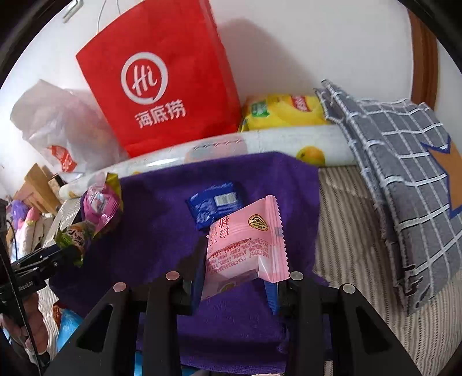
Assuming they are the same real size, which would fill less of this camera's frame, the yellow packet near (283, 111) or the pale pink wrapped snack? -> the yellow packet
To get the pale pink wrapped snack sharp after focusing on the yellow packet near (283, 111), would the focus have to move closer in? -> yes
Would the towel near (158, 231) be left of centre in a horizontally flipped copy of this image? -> no
